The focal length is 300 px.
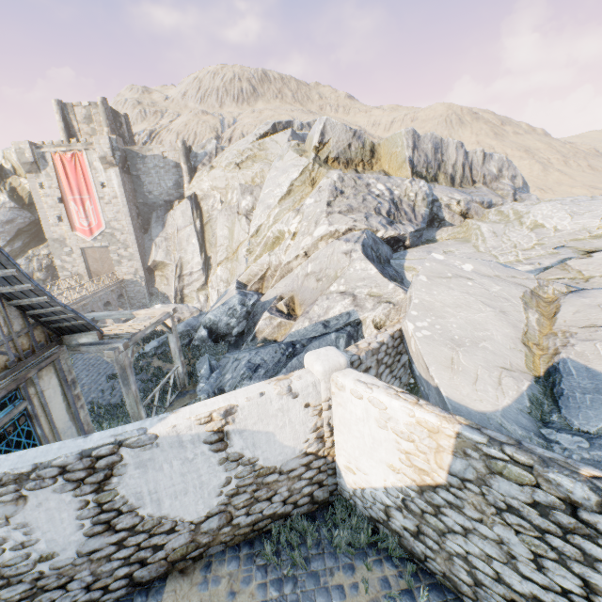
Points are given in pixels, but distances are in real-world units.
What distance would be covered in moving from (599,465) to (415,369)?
354cm

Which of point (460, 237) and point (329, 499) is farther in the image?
point (460, 237)

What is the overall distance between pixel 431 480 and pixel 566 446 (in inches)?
73.6

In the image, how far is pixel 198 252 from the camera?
1278 inches

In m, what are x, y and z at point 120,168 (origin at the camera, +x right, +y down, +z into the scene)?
(-19.21, -14.09, 32.09)

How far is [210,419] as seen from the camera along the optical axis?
16.1 feet

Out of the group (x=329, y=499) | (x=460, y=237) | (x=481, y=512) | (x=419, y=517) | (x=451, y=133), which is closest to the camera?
(x=481, y=512)

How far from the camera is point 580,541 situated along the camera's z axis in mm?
3281

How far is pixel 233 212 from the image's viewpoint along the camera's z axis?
91.8ft

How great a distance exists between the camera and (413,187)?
17.9 m

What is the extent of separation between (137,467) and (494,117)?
3322 inches

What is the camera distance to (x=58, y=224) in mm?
32375

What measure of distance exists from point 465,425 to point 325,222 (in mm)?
11074

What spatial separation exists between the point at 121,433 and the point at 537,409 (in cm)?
642

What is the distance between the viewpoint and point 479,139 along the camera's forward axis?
56.8m

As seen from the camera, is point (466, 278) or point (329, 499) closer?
point (329, 499)

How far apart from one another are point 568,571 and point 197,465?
507 centimetres

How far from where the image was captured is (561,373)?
192 inches

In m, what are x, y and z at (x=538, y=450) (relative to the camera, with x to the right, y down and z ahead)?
(2.86, 1.80, 3.62)

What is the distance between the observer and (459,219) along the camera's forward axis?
18.8 metres

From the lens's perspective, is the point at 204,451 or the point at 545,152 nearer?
the point at 204,451

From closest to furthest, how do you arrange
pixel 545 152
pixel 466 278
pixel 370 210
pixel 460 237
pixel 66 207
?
pixel 466 278
pixel 370 210
pixel 460 237
pixel 66 207
pixel 545 152

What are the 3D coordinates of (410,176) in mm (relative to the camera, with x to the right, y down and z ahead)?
(7833, -8909, 21516)
